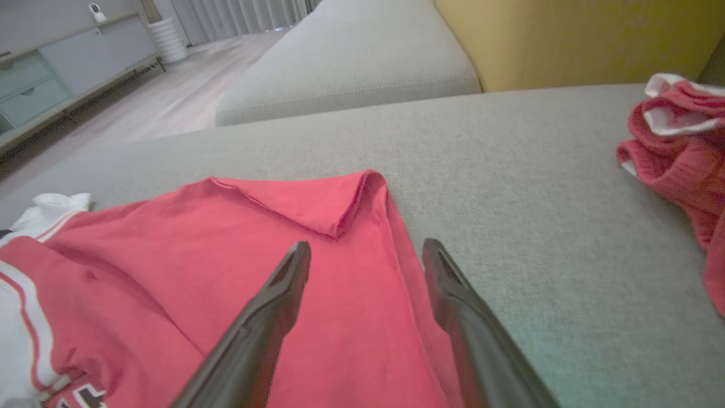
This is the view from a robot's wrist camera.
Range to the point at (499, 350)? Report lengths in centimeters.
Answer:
approx. 6.2cm
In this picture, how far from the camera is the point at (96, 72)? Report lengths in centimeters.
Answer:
approx. 190.7cm
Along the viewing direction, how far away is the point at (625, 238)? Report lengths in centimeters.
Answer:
approx. 15.8cm
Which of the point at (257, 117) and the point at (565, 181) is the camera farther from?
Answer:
the point at (257, 117)
